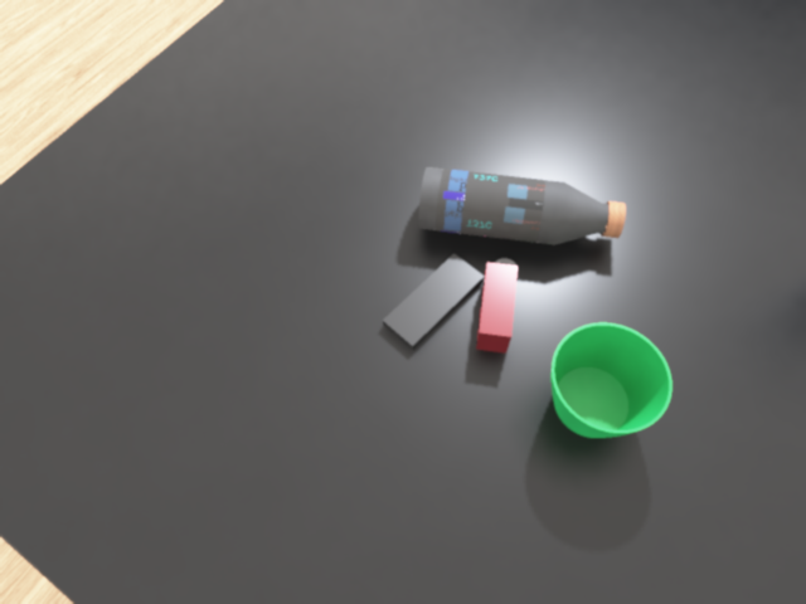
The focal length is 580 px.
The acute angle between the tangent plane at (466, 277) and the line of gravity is 90 deg.
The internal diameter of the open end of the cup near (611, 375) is 77 mm.
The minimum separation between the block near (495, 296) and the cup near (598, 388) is 38 mm.
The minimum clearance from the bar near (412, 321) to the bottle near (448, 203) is 19 mm.
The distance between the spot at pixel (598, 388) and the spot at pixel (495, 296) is 106 mm.
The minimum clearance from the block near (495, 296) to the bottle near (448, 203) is 34 mm.
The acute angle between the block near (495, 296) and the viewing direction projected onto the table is 13 deg.
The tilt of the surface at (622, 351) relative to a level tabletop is 78 deg.
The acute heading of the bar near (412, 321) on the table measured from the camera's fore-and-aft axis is 48 deg.
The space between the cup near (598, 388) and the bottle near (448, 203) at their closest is 98 mm.
